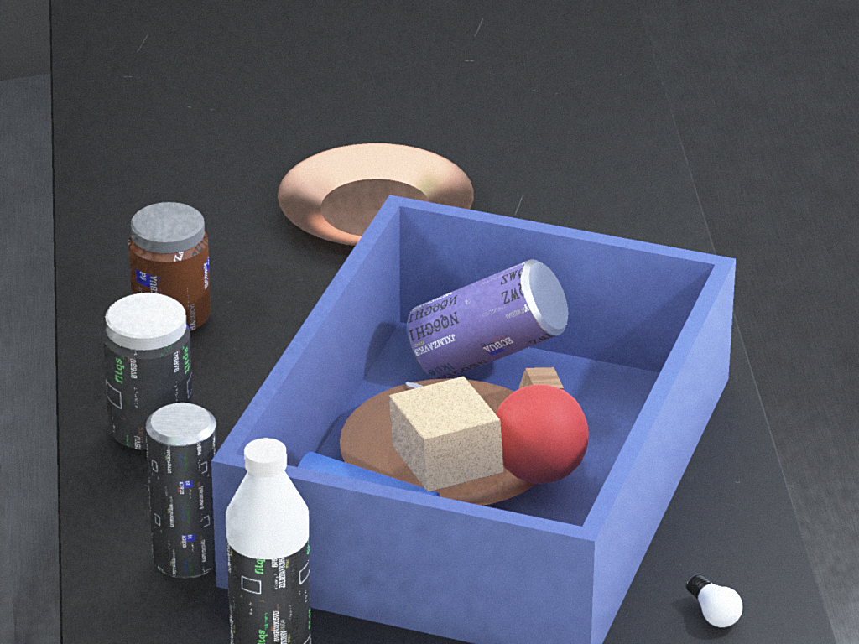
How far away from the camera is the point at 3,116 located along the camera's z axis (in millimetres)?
5077

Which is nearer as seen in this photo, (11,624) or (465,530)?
(465,530)

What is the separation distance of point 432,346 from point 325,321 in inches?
4.89

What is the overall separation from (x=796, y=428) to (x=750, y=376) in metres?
1.54

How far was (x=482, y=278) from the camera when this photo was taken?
9.558 feet

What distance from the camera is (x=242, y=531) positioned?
8.231ft

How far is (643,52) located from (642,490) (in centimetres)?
81.1

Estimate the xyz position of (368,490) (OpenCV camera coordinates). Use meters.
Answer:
(-0.045, 0.125, 2.571)

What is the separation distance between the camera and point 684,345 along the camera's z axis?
2732mm

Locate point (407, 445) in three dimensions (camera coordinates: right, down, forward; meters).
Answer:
(-0.017, 0.096, 2.687)

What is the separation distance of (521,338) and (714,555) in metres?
0.26

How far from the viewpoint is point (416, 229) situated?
9.543 feet

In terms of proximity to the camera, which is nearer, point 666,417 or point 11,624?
point 666,417

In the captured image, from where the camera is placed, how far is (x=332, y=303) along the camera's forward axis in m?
2.78

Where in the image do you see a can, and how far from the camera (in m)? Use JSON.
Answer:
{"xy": [181, 489], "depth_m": 2.624}

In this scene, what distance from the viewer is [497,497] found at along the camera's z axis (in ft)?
8.95

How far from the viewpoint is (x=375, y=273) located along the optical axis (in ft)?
9.42

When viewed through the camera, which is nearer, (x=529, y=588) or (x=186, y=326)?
(x=529, y=588)
